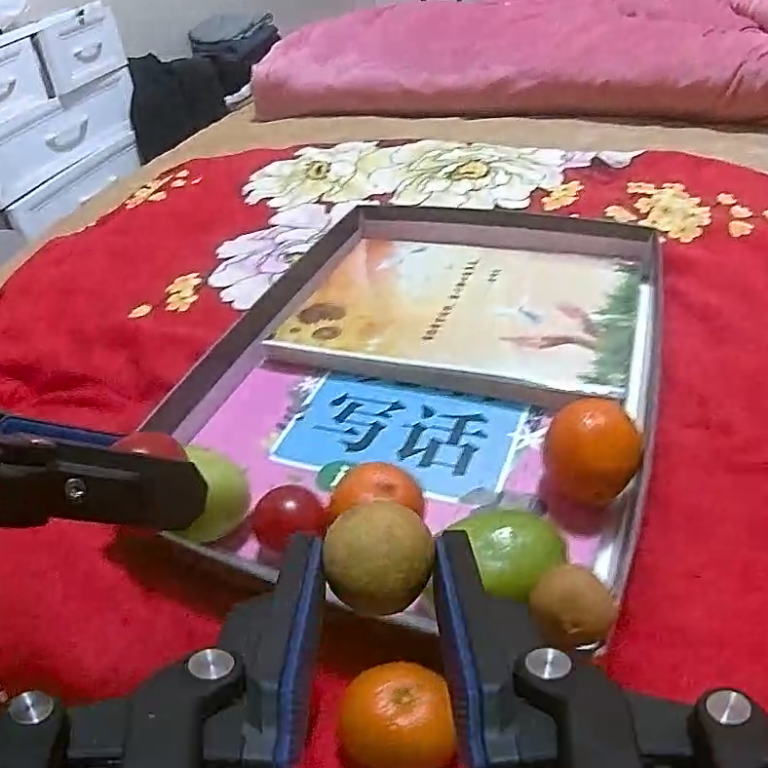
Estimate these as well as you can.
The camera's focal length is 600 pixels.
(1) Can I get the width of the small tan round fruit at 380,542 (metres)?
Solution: 0.021 metres
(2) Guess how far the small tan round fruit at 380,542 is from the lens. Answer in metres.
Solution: 0.112 metres
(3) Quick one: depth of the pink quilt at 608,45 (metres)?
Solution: 0.633 metres
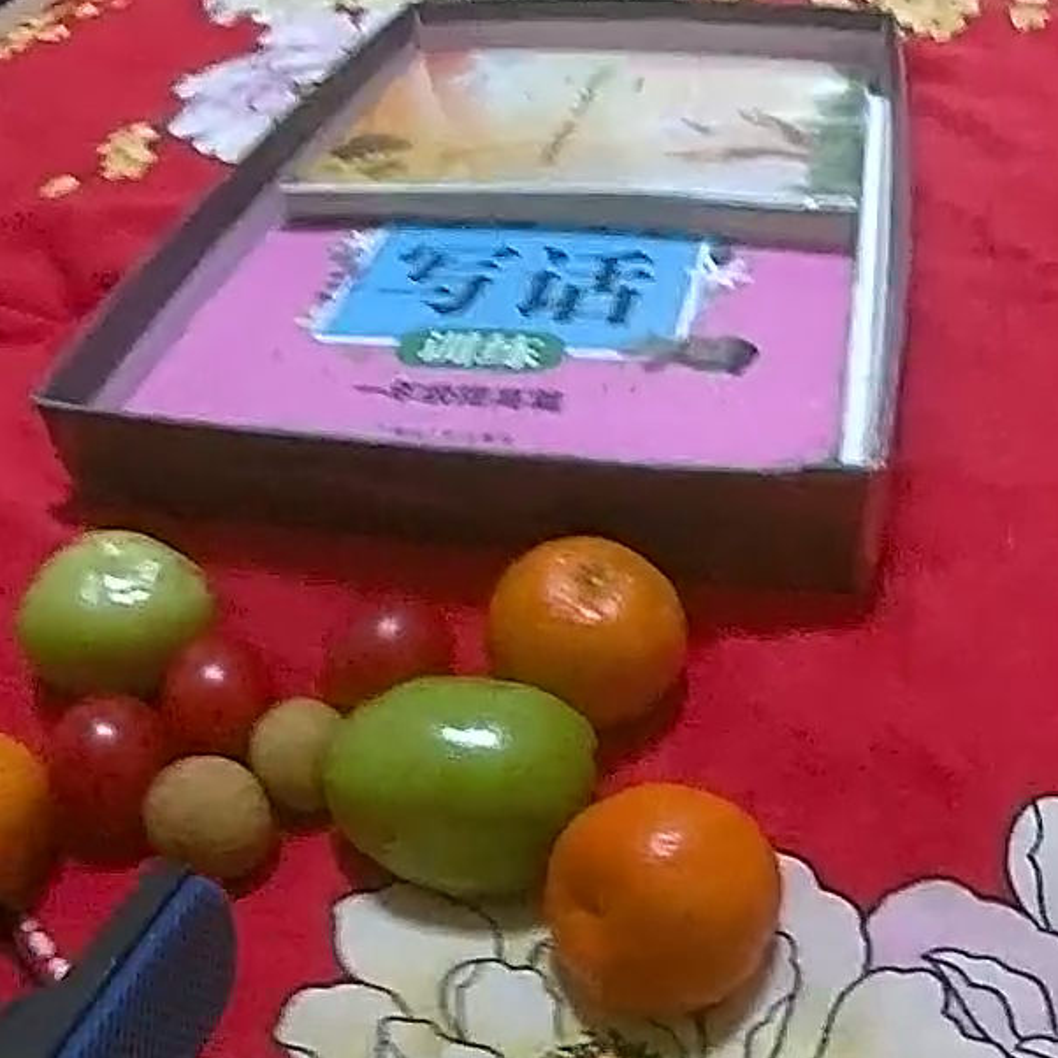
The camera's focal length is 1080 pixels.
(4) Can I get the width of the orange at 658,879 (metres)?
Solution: 0.041 metres
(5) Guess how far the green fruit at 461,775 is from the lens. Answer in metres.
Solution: 0.193 metres
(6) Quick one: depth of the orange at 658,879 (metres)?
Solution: 0.174 metres
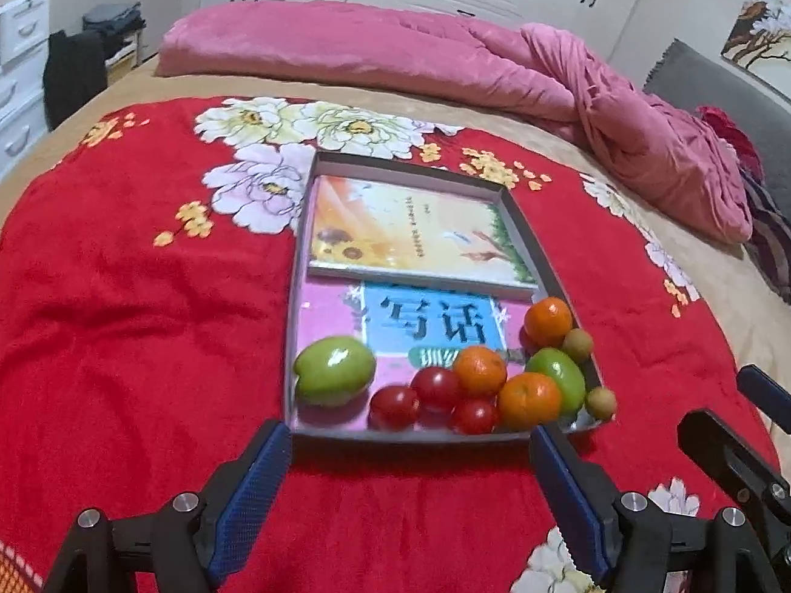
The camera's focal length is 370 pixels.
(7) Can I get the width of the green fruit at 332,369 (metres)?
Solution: 0.048 metres
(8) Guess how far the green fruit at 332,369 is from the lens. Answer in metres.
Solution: 0.204 metres
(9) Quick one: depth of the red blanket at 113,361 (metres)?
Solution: 0.193 metres
